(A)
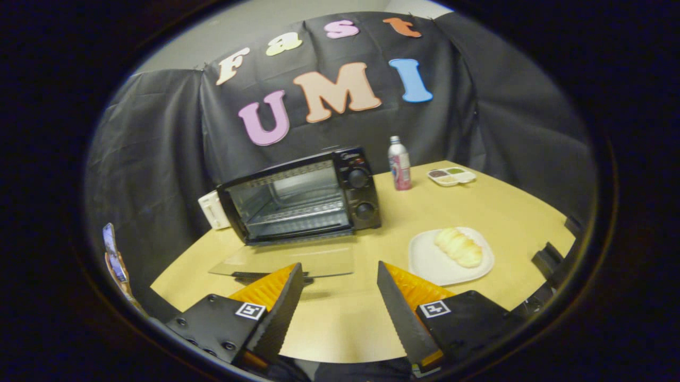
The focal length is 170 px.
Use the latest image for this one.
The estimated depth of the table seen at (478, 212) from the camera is 13.5 inches.
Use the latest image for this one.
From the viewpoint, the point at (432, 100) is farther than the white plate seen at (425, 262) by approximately 16.0 inches.
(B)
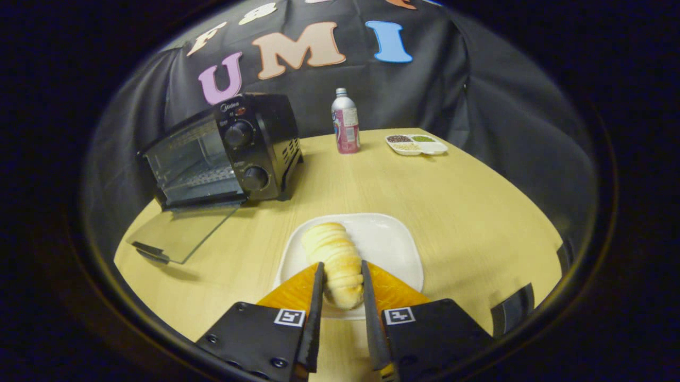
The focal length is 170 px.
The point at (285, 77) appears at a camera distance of 20.3 inches.
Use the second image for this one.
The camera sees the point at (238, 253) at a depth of 8.0 inches.
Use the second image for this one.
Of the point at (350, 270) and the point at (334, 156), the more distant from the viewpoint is the point at (334, 156).
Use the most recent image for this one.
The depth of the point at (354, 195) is 11.7 inches.
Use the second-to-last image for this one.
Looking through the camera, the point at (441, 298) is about 3.0 inches away.
